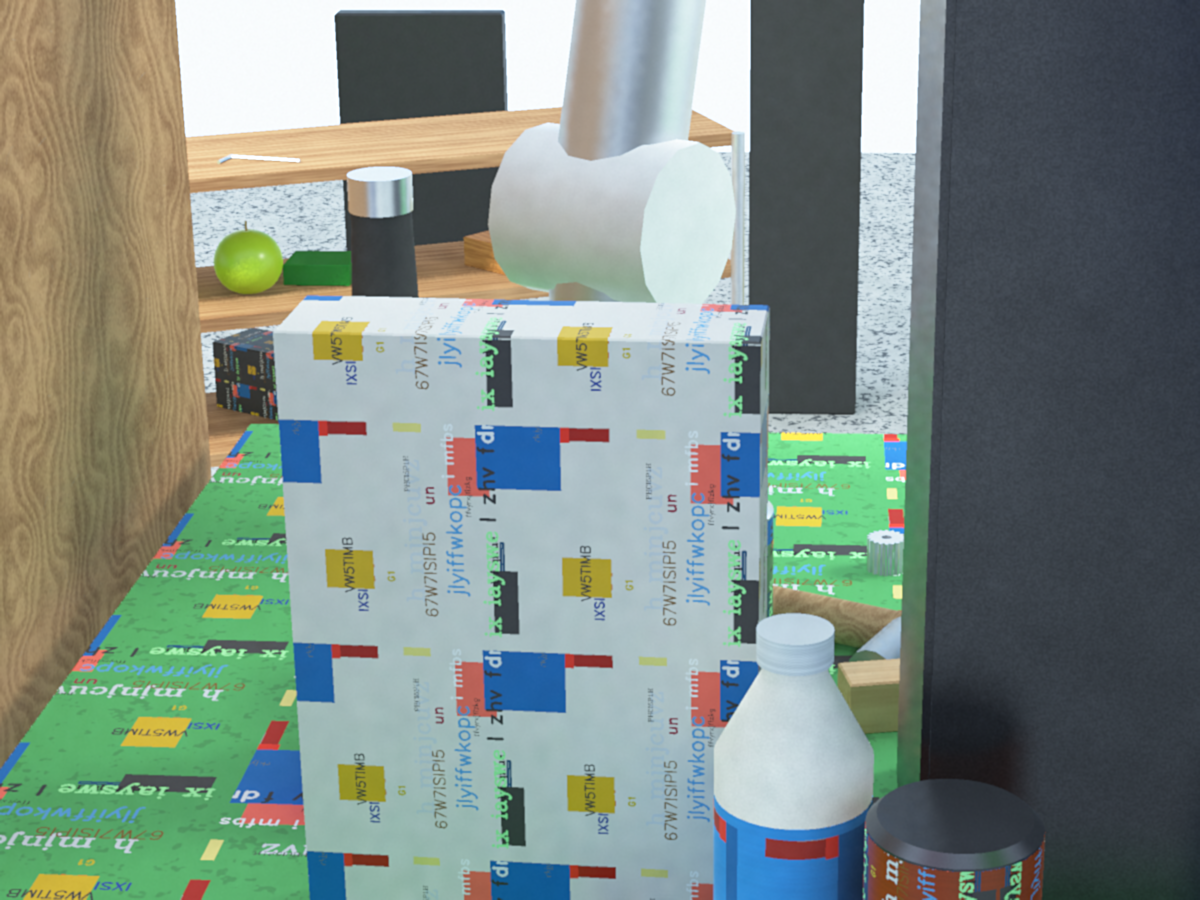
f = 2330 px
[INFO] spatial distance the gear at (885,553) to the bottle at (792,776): 515 millimeters
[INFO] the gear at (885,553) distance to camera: 1389 millimeters
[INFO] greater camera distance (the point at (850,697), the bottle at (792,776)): the point at (850,697)
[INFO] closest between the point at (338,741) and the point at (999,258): the point at (999,258)
